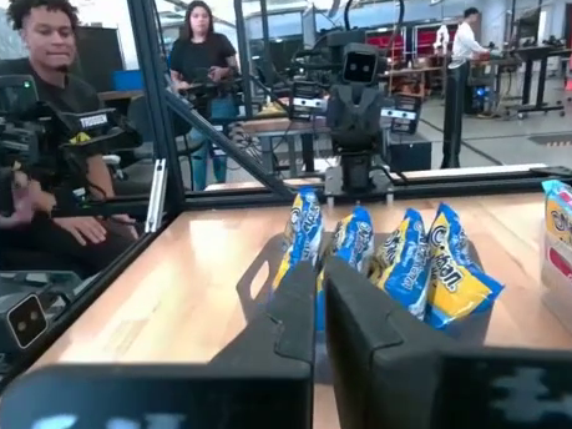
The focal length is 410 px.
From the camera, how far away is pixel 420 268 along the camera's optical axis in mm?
309

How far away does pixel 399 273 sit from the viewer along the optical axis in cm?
30.2

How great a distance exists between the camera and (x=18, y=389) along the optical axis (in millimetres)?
34

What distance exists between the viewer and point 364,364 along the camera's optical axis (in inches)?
2.57

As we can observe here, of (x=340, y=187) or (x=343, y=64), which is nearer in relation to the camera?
(x=343, y=64)

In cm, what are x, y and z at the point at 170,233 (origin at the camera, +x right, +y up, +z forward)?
(-19.9, -3.3, 68.5)

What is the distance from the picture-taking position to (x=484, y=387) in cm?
3.6

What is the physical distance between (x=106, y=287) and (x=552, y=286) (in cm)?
51.6

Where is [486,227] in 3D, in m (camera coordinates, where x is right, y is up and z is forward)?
(0.291, -0.019, 0.598)

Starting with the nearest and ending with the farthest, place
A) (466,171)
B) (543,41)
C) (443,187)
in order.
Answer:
(443,187), (466,171), (543,41)

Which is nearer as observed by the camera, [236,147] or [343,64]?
[343,64]

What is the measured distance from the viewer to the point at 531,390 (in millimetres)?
37

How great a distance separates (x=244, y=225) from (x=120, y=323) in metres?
0.30

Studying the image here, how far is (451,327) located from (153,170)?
64.0 centimetres

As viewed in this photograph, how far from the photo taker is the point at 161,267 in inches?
22.32

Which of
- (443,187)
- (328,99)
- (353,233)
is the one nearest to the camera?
(353,233)

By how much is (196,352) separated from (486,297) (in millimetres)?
258

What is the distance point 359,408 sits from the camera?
0.07 m

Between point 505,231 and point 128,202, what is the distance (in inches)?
26.83

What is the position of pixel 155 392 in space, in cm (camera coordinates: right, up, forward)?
(-1.2, -1.6, 3.5)

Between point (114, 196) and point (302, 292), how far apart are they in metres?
0.87

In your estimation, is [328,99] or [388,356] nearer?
[388,356]

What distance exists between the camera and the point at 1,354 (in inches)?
15.42
